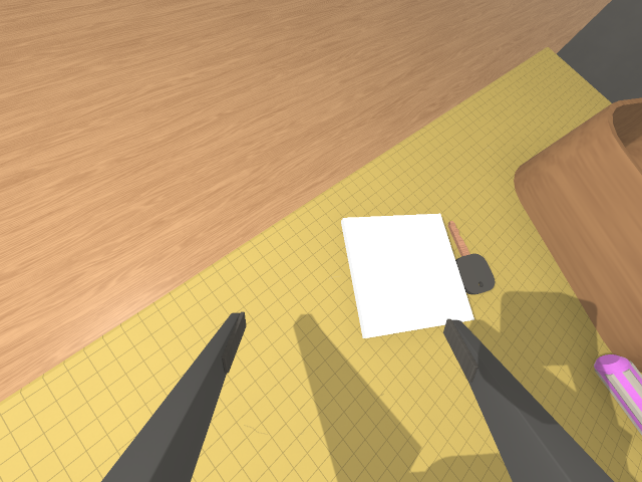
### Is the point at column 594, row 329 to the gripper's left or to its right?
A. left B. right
B

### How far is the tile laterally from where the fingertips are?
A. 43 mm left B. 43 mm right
B

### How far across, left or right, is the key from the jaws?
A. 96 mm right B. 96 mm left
A

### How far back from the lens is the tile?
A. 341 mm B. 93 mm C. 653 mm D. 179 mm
D

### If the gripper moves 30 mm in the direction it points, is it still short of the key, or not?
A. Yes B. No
A

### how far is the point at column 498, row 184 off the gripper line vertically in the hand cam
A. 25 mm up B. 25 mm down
A

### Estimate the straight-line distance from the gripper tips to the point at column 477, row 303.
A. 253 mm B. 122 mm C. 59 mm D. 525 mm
B

